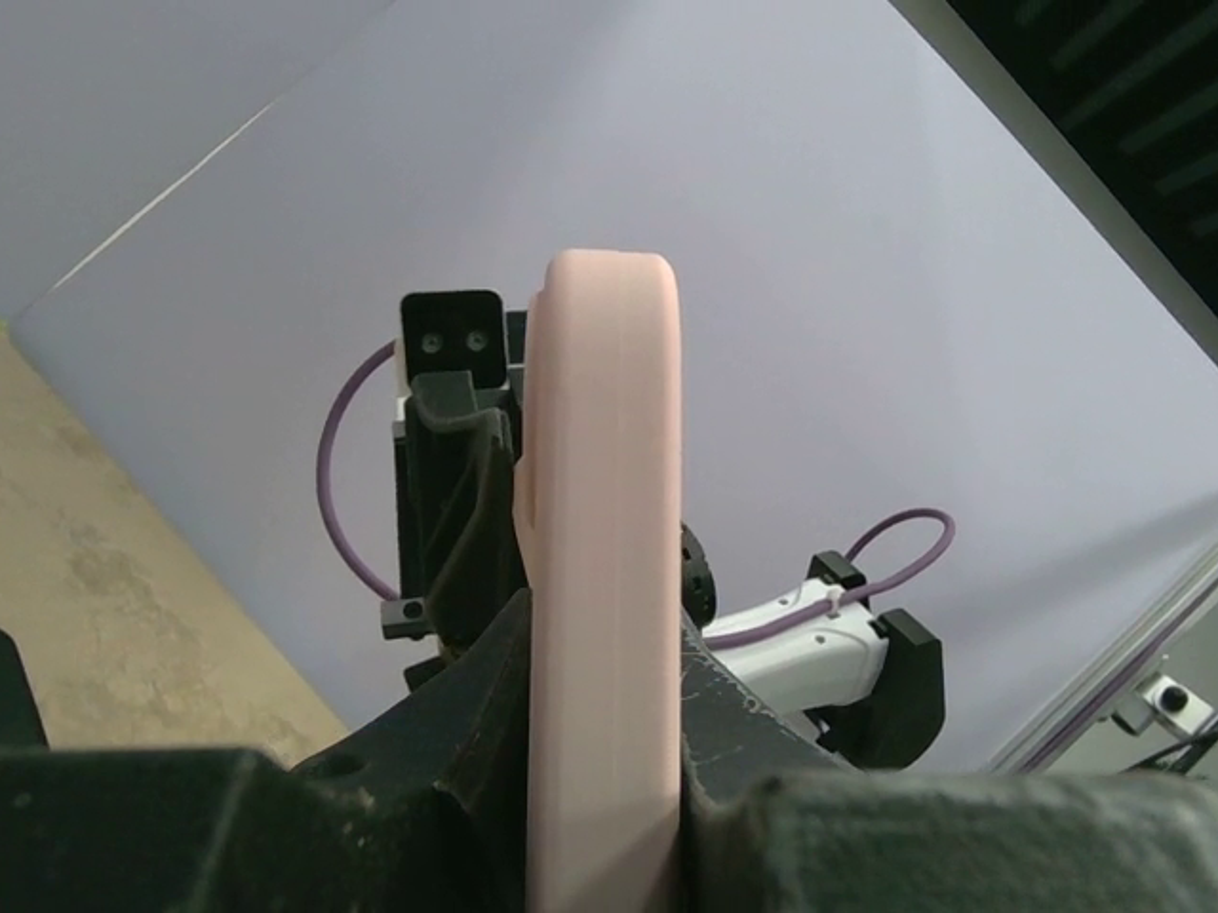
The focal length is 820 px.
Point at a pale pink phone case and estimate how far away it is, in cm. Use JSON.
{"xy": [596, 470], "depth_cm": 6.6}
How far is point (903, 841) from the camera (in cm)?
3.1
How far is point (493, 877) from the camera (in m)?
0.074
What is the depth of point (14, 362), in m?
0.771
